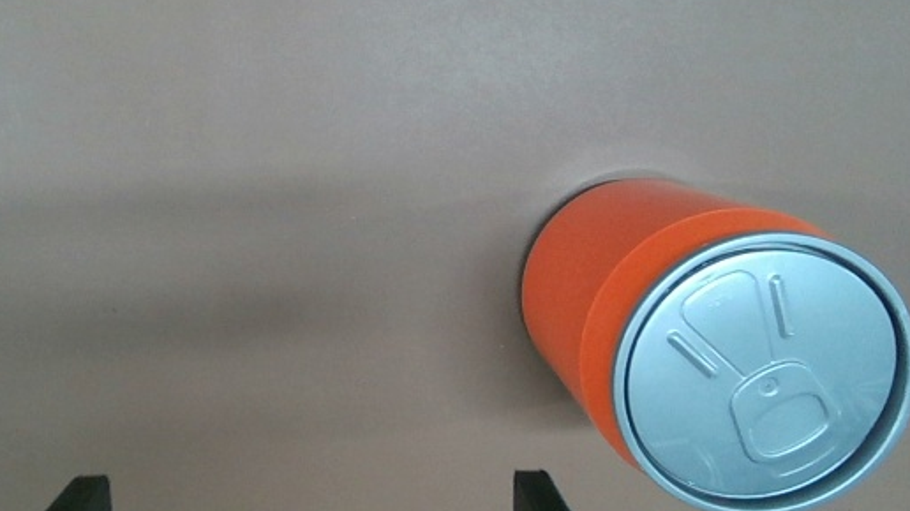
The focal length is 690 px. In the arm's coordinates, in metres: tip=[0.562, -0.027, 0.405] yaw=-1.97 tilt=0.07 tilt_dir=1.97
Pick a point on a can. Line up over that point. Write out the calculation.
Can: at (732, 346)
Spot straight below the gripper: (365, 223)
Error right in the image ≈ 0.206 m
Error up in the image ≈ -0.037 m
Image right, in the arm's axes = (cos(yaw), sin(yaw)) = (cos(-1.97), sin(-1.97)) = (-0.389, -0.921)
Image up, in the arm's axes = (-sin(yaw), cos(yaw)) = (0.921, -0.389)
Move = error right · image right + error up · image up = 0.206 · (-0.389, -0.921) + (-0.037) · (0.921, -0.389) = (-0.114, -0.175) m
Target = tip + move = (0.562, -0.027) + (-0.114, -0.175) = (0.448, -0.202) m
Length of the move = √((-0.114)² + (-0.175)²) = 0.209 m
Lined up to begin with (within 0.02 m)? 0.209 ≥ 0.02, so no
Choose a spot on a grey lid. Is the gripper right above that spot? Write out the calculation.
Grey lid: at (764, 372)
Spot straight below the gripper: (365, 223)
Error right in the image ≈ 0.223 m
Error up in the image ≈ -0.051 m
Image right, in the arm's axes = (cos(yaw), sin(yaw)) = (cos(-1.97), sin(-1.97)) = (-0.389, -0.921)
Image up, in the arm's axes = (-sin(yaw), cos(yaw)) = (0.921, -0.389)
Move = error right · image right + error up · image up = 0.223 · (-0.389, -0.921) + (-0.051) · (0.921, -0.389) = (-0.134, -0.186) m
Target = tip + move = (0.562, -0.027) + (-0.134, -0.186) = (0.428, -0.213) m
Length of the move = √((-0.134)² + (-0.186)²) = 0.229 m
Lined up (within 0.02 m)? 0.229 ≥ 0.02, so no
